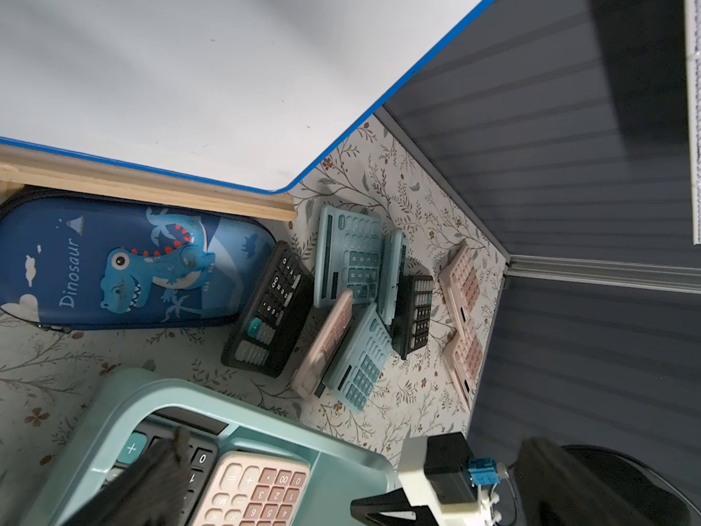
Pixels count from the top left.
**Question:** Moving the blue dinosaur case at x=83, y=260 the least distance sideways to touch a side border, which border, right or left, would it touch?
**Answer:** left

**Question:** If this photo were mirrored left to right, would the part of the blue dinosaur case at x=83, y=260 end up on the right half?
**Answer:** yes

